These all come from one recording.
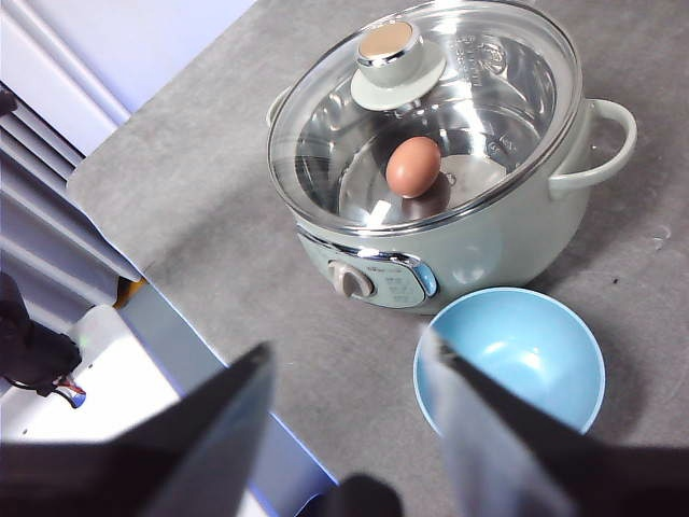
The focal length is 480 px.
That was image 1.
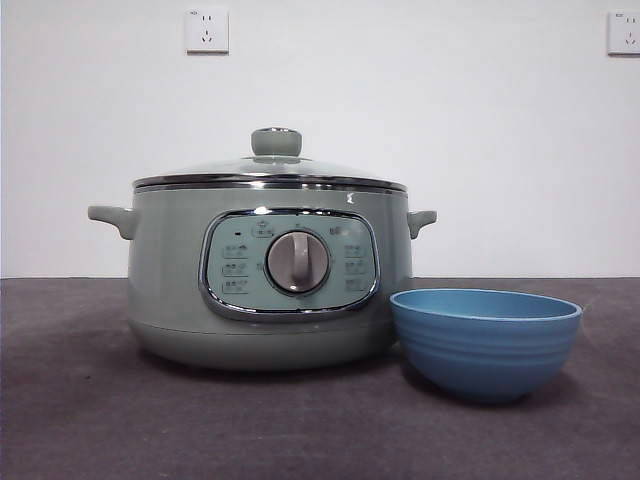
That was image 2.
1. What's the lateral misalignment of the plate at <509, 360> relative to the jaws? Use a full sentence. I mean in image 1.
The horizontal offset in the image from the tool tip to the plate at <509, 360> is 11.8 cm right.
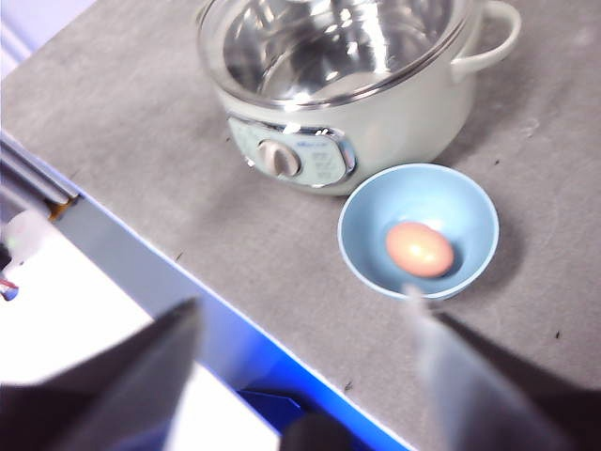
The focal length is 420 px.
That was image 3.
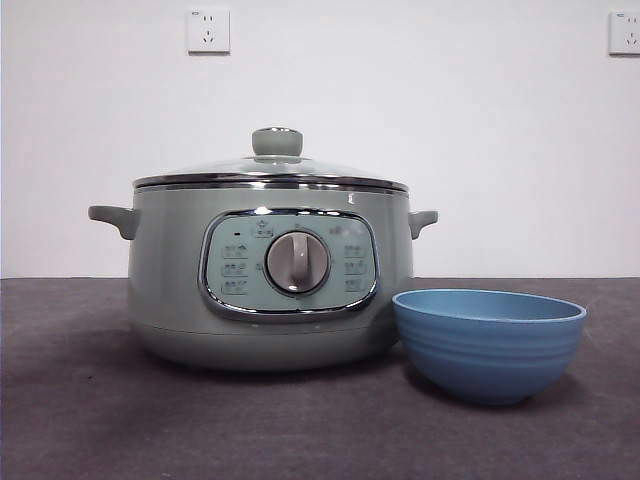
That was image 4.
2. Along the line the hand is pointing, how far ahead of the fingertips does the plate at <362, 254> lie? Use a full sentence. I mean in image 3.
Moving straight along its axis, the tool tip reaches the level of the plate at <362, 254> after 21.2 cm.
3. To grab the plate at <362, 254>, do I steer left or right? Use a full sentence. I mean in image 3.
To line up with the plate at <362, 254>, the gripper must shift right.
